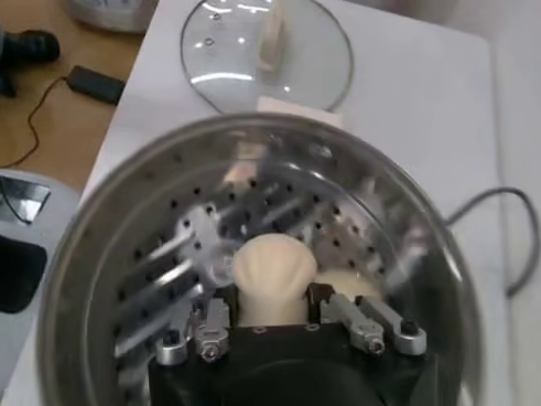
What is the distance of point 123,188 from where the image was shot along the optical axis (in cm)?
26.3

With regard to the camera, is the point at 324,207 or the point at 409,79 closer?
the point at 324,207

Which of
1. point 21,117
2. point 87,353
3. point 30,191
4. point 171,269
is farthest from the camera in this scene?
point 21,117

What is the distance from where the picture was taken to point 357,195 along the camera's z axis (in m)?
0.309

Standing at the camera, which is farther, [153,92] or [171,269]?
[153,92]

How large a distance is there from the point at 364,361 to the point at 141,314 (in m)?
0.208

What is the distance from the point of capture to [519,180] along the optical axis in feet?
1.594

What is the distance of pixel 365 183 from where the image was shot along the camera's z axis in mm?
297

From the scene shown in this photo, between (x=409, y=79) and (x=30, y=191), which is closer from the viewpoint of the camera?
(x=409, y=79)

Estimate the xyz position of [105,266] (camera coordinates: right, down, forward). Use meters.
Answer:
(-0.129, 0.049, 0.279)

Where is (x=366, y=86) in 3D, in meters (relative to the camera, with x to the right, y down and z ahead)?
(0.145, -0.177, 0.563)

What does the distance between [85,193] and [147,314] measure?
0.850ft

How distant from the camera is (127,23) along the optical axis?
151.4 cm

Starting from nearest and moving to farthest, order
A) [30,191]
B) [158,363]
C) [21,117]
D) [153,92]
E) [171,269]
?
1. [158,363]
2. [171,269]
3. [153,92]
4. [30,191]
5. [21,117]

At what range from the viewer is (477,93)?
0.557 meters

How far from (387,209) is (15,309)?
0.971 meters

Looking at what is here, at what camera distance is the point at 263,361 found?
0.140 meters

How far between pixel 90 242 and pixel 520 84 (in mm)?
563

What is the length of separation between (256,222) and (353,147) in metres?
0.105

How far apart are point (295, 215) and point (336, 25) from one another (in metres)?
0.414

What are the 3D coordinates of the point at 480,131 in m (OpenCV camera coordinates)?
(0.302, -0.102, 0.535)

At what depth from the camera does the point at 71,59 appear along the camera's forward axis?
1.453m

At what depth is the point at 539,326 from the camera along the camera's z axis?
0.431 meters
